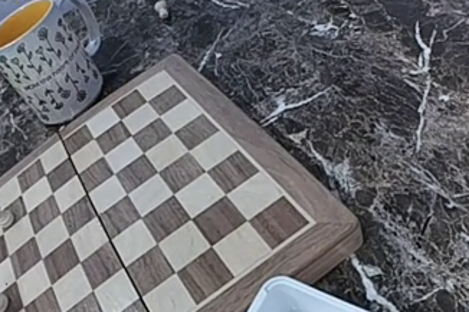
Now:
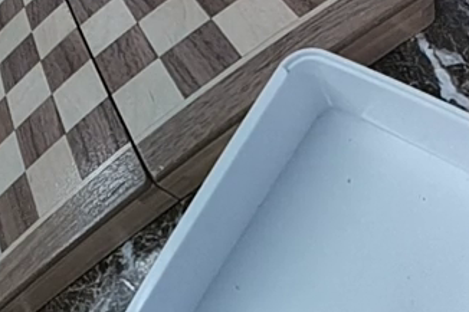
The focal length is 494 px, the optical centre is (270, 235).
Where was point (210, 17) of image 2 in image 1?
[211, 246]
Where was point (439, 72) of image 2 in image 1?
[365, 281]
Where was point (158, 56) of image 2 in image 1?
[175, 272]
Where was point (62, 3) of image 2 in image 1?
[94, 218]
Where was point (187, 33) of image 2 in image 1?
[195, 257]
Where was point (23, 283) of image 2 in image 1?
out of view
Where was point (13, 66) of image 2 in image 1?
[56, 263]
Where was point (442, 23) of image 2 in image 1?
[368, 245]
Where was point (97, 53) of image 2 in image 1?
[127, 264]
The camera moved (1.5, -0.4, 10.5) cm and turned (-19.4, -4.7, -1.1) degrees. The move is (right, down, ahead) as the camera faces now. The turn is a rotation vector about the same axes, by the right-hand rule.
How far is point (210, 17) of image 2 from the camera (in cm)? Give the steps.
In image 1: (211, 246)
Lens distortion: too large to triangulate
Depth ≈ 20.8 cm
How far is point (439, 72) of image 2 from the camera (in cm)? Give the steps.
In image 1: (365, 281)
Lens distortion: too large to triangulate
Depth ≈ 19.3 cm
